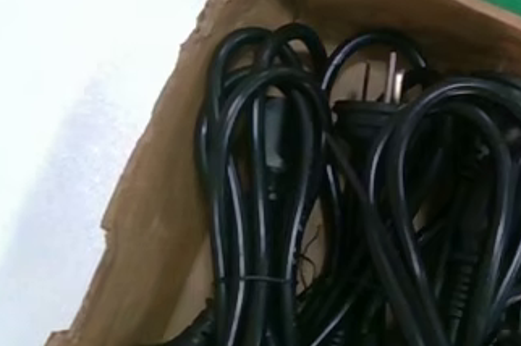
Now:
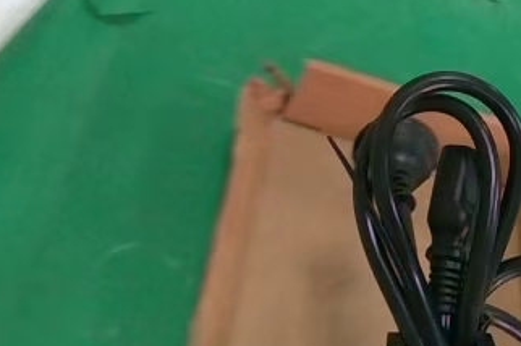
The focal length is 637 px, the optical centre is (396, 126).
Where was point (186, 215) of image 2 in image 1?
out of view
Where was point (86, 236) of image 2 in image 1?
out of view
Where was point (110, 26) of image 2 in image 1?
out of view
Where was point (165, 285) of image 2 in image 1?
out of view
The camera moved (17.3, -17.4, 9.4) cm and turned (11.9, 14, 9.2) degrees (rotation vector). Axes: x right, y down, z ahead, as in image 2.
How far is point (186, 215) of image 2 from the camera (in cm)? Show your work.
Same point in image 1: out of view, so can't triangulate
Estimated depth ≈ 34.2 cm
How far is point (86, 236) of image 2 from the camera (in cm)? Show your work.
Same point in image 1: out of view, so can't triangulate
Estimated depth ≈ 31.6 cm
